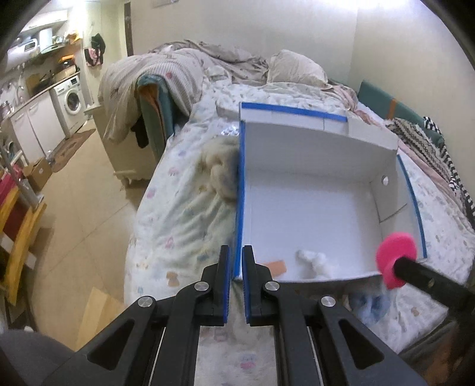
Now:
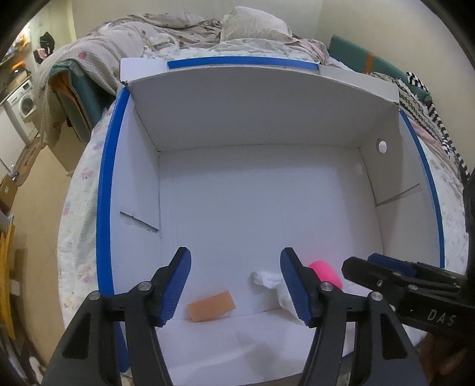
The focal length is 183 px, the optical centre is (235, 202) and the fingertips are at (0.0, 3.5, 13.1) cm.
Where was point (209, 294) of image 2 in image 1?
[270, 261]
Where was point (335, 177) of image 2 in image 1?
[351, 201]
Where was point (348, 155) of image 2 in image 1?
[362, 187]
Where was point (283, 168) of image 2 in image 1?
[319, 191]
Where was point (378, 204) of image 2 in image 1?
[381, 221]
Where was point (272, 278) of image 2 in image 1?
[310, 254]
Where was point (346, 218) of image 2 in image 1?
[357, 228]
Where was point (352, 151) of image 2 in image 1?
[365, 185]
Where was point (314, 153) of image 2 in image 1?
[339, 184]
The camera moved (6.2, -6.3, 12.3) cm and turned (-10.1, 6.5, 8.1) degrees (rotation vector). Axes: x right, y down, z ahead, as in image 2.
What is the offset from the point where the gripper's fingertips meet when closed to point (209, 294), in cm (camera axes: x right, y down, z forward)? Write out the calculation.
Match in image 1: (270, 261)
Lens distortion: too large to triangulate
Depth by eye ≈ 18.3 cm
Right of the camera ≈ -2.9 cm
Down from the camera ≈ 10.2 cm
Offset = (right, down, depth) - fingertips = (-2.9, 10.2, 18.3) - (0.0, 3.5, 13.1) = (-2.9, 6.7, 5.2) cm
If I closed now, would that point be between the fingertips? no
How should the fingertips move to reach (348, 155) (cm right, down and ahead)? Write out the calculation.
Match in image 1: (362, 187)
Lens distortion: too large to triangulate
Depth by eye ≈ 25.3 cm
Right of the camera ≈ 18.6 cm
Down from the camera ≈ -7.7 cm
Offset = (right, down, depth) - fingertips = (18.6, -7.7, 25.3) - (0.0, 3.5, 13.1) = (18.6, -11.2, 12.2) cm
If I closed now, would that point be between the fingertips? no
